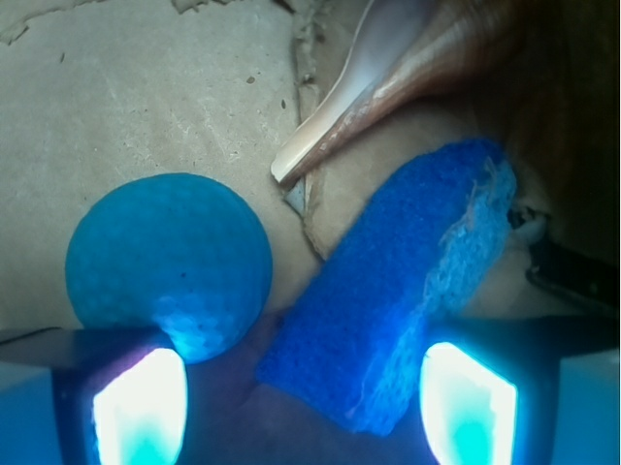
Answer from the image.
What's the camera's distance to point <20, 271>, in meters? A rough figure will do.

0.08 m.

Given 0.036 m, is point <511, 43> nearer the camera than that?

No.

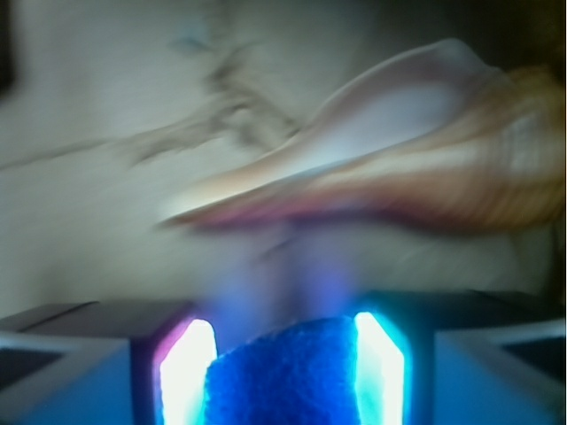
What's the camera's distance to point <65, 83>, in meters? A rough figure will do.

0.07 m.

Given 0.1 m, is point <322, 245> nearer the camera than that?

Yes.

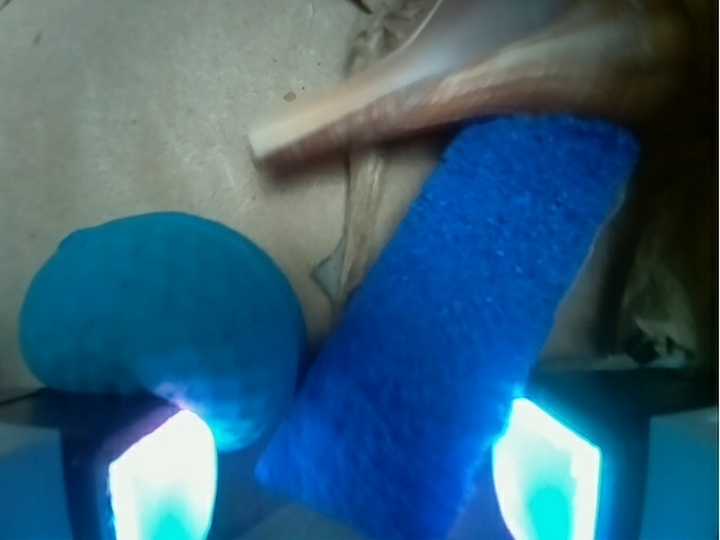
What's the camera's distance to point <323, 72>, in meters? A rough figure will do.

0.07 m.

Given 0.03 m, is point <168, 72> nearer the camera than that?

No.

